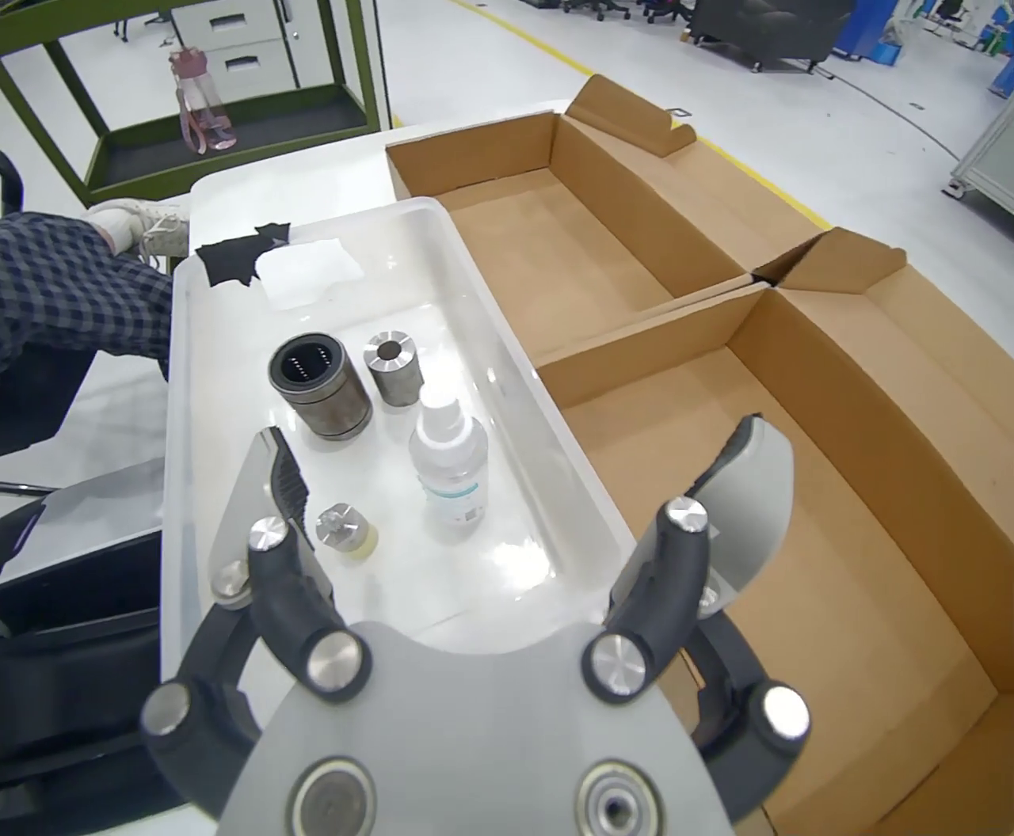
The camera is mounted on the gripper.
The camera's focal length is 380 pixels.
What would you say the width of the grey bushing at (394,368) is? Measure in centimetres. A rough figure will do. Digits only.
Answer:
3
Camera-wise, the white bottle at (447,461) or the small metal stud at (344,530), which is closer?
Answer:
white bottle
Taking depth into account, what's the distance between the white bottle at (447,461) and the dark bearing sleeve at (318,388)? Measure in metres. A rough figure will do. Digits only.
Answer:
0.12
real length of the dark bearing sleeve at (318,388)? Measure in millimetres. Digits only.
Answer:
83
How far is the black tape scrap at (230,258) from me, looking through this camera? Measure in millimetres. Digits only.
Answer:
271
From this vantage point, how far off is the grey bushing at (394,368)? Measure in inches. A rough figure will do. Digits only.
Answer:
11
